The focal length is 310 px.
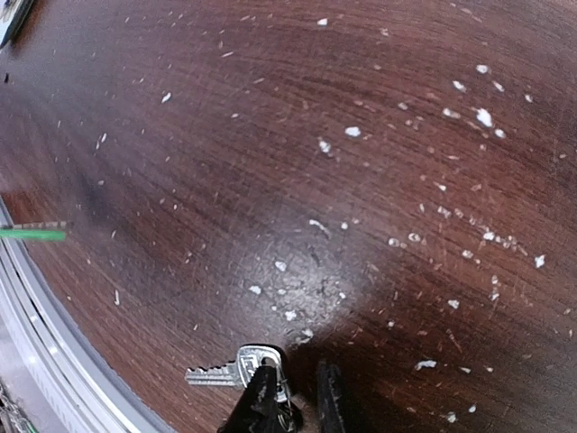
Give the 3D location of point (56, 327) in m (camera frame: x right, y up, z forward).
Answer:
(-0.183, -0.088, 0.177)

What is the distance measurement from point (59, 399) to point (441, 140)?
0.34 metres

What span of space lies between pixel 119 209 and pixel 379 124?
0.12m

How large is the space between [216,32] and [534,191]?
0.13m

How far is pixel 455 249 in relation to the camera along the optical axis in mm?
78

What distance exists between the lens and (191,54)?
11.3 centimetres

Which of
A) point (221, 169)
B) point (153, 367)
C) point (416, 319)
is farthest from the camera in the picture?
point (153, 367)

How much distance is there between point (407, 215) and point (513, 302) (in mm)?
42

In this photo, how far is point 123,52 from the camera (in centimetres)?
13.3

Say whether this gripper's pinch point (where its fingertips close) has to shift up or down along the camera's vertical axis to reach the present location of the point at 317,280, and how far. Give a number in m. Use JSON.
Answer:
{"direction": "up", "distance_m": 0.034}

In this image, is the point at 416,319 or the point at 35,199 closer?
the point at 416,319

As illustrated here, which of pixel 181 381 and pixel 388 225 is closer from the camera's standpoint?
pixel 388 225

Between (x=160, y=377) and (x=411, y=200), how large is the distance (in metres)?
0.14

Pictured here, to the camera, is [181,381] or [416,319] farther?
[181,381]

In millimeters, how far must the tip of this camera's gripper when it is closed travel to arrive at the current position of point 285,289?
31

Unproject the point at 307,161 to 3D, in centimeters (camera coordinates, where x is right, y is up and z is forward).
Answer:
(0.5, 1.6, 9.4)

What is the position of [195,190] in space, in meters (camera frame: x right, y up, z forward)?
(-0.037, 0.009, 0.112)

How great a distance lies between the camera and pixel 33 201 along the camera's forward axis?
0.601 feet

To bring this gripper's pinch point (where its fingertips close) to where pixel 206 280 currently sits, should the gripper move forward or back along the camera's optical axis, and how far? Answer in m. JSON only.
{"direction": "forward", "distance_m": 0.019}

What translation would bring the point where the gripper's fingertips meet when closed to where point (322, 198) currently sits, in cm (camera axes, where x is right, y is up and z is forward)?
(0.7, 5.9, 0.1)

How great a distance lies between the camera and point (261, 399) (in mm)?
70

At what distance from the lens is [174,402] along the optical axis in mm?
124

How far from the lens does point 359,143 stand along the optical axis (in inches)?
3.47

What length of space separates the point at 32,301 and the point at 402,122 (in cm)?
30.5

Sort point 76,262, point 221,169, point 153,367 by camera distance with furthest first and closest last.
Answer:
point 76,262, point 153,367, point 221,169

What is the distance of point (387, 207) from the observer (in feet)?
0.28

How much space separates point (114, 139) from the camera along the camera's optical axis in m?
0.13
